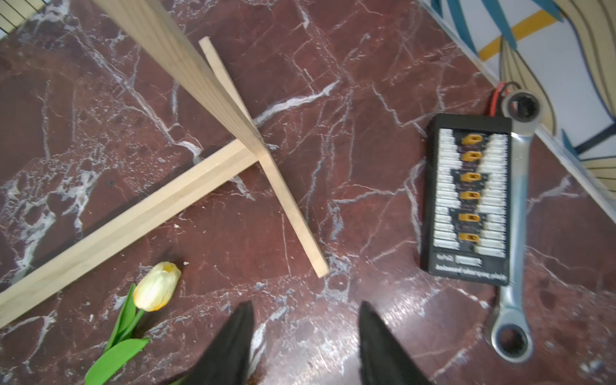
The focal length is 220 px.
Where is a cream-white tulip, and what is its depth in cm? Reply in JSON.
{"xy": [155, 289], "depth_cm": 20.8}
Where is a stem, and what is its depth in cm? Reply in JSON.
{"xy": [127, 333], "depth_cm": 22.5}
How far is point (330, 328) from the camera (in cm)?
21.5
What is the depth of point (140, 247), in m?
0.249
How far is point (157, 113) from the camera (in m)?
0.268
